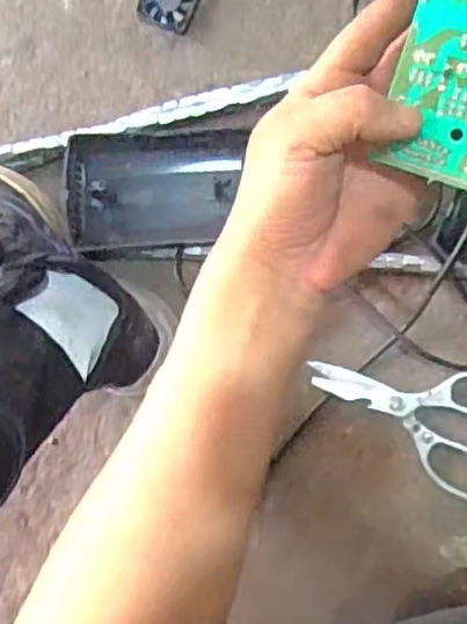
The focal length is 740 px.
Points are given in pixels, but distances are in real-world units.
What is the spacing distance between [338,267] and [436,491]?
1.145 feet

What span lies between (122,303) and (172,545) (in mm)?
286

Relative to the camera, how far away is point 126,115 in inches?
26.21

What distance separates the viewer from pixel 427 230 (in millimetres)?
627

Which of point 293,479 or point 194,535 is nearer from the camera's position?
point 194,535

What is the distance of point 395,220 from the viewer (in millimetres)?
349

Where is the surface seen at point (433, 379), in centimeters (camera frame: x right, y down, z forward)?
(17.1, 5.8, 62.8)

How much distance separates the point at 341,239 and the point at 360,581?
38.8 centimetres

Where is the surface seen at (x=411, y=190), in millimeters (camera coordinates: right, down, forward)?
(85, -58, 349)

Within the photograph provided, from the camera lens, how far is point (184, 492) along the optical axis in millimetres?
335

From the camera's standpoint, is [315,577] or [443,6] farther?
[315,577]

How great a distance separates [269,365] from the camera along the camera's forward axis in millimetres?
346

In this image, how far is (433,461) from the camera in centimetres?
62.0

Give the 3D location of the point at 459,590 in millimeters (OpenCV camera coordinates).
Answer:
(185, 227, 611)

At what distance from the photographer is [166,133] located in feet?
2.16

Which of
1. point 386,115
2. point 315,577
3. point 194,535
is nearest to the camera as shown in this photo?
point 386,115

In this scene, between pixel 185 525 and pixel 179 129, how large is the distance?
41.3 cm

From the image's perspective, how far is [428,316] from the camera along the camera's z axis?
0.63 meters

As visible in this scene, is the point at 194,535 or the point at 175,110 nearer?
the point at 194,535

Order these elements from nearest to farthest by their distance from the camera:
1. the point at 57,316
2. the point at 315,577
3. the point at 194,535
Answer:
the point at 194,535 → the point at 57,316 → the point at 315,577

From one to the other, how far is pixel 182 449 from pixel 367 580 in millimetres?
357

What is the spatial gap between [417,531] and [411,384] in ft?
0.40

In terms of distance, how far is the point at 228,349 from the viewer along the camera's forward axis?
33.8cm
